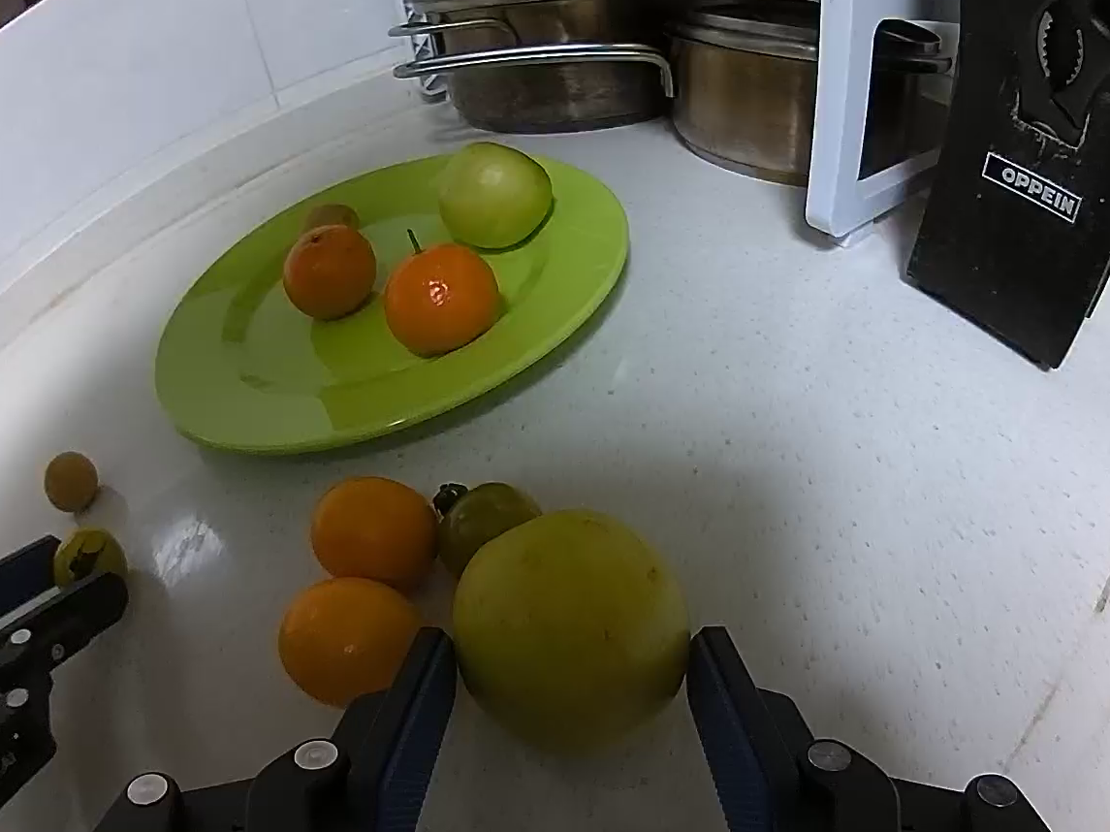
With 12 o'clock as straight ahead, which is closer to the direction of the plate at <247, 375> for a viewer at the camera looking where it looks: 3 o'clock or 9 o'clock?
9 o'clock

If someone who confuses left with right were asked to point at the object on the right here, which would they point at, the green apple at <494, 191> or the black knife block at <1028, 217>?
the green apple

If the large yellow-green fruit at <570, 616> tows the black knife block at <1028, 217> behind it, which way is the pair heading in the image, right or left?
left

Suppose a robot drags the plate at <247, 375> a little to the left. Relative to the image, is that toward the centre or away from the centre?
away from the centre

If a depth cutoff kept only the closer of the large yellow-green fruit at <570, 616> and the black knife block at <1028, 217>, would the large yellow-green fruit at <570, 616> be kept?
yes

